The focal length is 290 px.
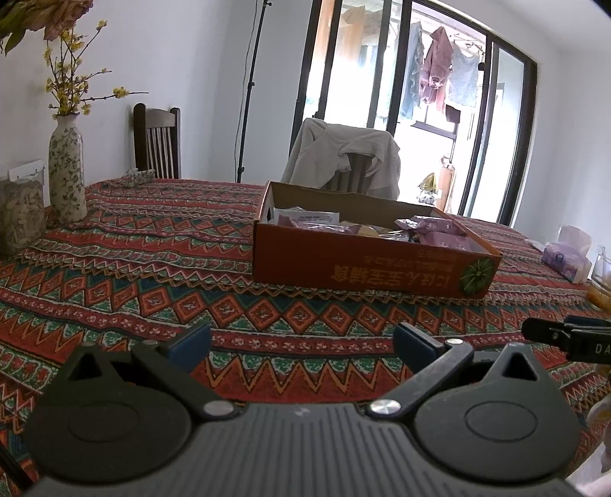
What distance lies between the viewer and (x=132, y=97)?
2.265 ft

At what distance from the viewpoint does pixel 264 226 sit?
0.286m

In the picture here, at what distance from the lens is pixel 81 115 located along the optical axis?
0.464 m

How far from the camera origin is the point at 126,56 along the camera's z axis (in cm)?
56.8

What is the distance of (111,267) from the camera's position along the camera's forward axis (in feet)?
0.937

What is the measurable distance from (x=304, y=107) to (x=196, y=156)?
0.887 m

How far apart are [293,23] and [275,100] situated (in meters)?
0.648

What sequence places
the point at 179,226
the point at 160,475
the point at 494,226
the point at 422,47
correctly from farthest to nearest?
the point at 422,47, the point at 494,226, the point at 179,226, the point at 160,475

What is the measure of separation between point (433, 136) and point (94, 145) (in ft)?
13.372

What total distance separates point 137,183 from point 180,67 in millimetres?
767

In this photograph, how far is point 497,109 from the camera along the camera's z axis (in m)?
2.175

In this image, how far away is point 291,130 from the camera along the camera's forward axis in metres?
1.920

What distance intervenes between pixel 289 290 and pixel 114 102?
765 millimetres

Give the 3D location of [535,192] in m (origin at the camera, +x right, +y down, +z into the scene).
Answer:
(2.418, -0.659, 2.198)

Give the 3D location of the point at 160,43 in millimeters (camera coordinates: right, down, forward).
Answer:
(-528, -786, 741)

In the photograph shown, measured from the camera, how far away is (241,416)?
0.184ft

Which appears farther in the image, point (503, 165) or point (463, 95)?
point (463, 95)

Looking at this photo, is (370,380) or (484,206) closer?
(370,380)

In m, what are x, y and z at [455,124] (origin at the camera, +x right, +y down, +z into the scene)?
(2.170, -1.861, 3.358)

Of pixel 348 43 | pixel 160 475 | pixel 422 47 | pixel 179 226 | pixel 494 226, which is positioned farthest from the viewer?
pixel 422 47

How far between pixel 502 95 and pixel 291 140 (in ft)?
7.970

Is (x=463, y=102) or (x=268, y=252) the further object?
(x=463, y=102)

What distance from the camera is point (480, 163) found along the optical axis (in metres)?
2.193
